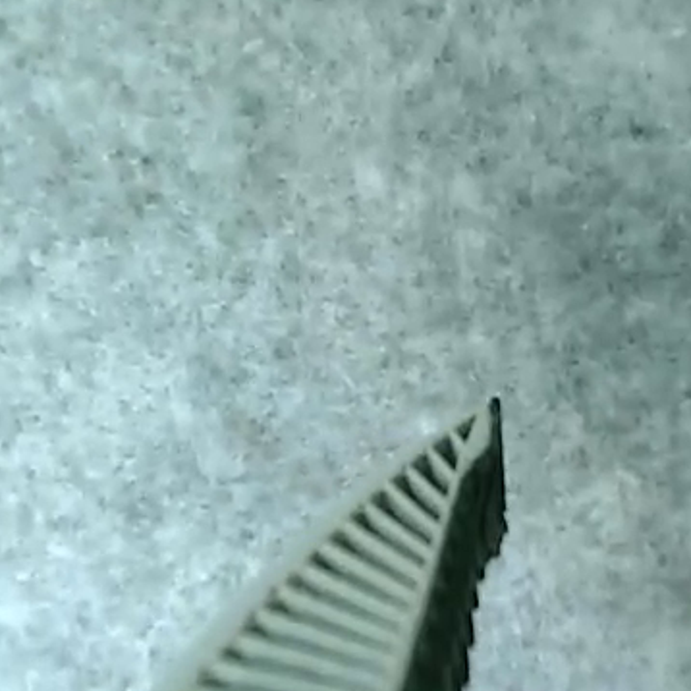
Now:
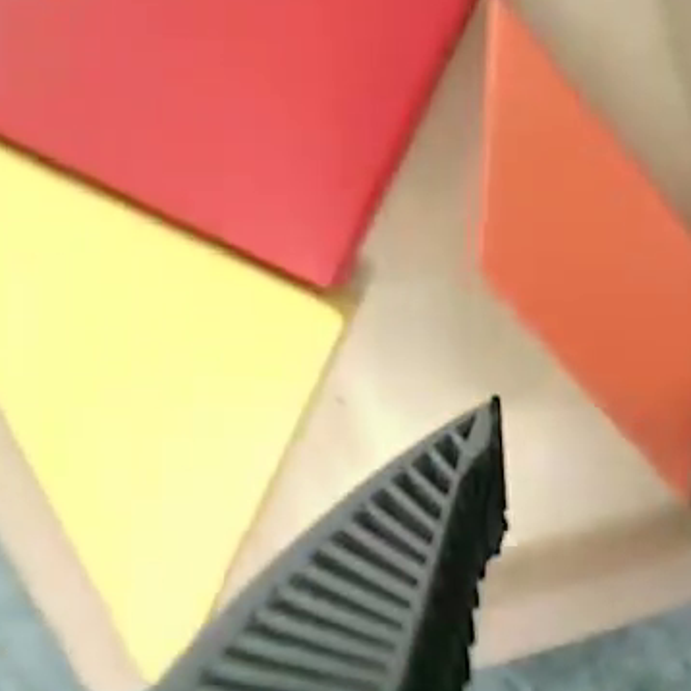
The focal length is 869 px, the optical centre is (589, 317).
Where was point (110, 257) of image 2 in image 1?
out of view
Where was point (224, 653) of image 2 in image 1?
on the gripper
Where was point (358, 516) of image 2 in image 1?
on the gripper
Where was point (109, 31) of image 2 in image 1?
out of view
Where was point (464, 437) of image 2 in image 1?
on the gripper
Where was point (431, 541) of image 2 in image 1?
on the gripper
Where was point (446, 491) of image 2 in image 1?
on the gripper
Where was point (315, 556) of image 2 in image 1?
on the gripper
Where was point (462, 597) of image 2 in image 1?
on the gripper
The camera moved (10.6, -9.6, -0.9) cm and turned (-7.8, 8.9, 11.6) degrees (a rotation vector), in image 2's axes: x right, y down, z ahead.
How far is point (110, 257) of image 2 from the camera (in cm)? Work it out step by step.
Same point in image 1: out of view, so can't triangulate
Depth by eye ~ 11.2 cm
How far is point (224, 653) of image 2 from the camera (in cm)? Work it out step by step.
Same point in image 1: it moves with the camera, so can't triangulate
Depth by eye ~ 8.1 cm
